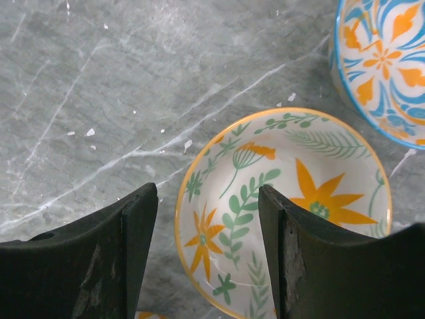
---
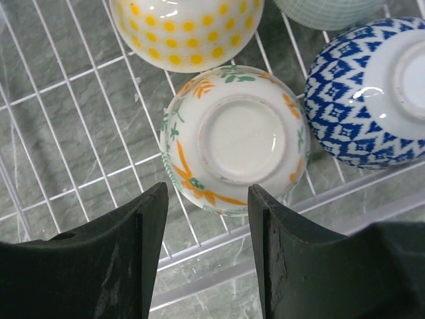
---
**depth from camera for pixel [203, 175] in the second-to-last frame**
14.4 centimeters

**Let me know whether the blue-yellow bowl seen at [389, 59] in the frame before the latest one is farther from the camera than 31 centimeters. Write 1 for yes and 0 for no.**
0

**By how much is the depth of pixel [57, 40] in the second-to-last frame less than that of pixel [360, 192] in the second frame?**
9.1 centimeters

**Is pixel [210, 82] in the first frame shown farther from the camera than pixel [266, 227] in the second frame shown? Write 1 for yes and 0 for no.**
1

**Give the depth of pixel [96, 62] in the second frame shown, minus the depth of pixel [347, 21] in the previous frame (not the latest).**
8.4 centimeters

